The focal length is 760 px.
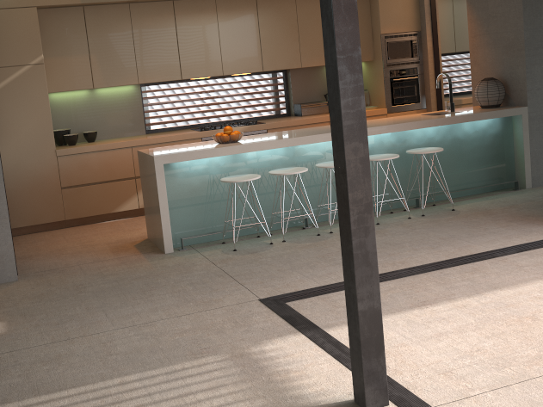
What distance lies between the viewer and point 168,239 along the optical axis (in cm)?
698

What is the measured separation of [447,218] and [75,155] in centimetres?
417

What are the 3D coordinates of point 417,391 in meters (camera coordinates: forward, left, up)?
(3.75, -0.71, -0.92)

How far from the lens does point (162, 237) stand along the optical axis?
7.01 metres

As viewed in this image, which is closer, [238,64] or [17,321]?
[17,321]

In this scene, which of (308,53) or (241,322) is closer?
(241,322)

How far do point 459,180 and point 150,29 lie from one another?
13.0ft

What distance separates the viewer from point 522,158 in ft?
27.2

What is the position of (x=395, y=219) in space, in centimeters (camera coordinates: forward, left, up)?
(745, -121, -16)

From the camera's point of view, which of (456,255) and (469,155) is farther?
(469,155)

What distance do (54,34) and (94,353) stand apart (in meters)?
4.98

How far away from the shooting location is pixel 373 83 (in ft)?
33.1

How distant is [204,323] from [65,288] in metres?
1.68

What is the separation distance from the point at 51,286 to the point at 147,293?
979 millimetres

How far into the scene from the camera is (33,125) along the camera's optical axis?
8.38 m

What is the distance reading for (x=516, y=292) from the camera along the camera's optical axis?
16.5ft

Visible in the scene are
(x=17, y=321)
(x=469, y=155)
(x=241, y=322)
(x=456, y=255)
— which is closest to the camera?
(x=241, y=322)

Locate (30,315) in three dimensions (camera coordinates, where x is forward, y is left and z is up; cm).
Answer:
(554, 174, -80)

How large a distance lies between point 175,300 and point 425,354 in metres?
2.04

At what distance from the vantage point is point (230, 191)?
7.30 meters

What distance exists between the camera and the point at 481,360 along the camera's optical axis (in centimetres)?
404

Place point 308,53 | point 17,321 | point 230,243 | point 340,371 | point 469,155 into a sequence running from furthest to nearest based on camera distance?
point 308,53 → point 469,155 → point 230,243 → point 17,321 → point 340,371

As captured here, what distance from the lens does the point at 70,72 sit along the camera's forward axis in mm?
8647
